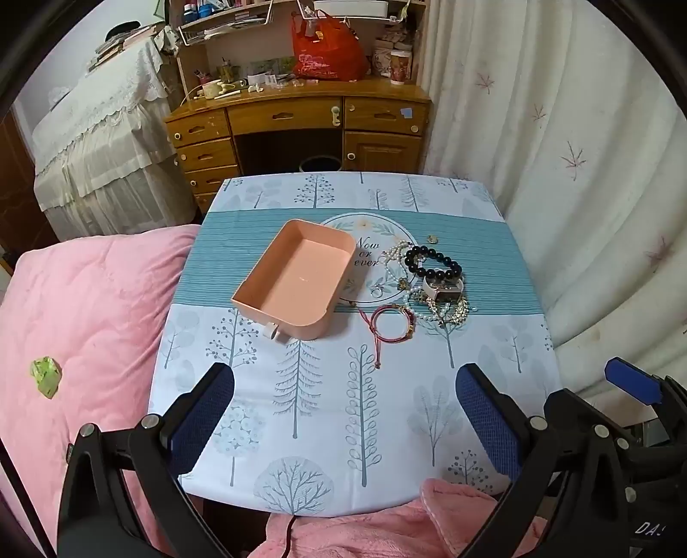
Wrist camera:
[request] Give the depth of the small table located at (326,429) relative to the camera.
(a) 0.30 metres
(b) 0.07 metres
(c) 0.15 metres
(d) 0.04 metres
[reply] a
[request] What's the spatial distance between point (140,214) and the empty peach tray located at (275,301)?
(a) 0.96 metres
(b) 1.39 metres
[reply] b
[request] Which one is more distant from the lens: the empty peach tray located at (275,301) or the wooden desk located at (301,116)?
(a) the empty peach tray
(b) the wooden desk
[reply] b
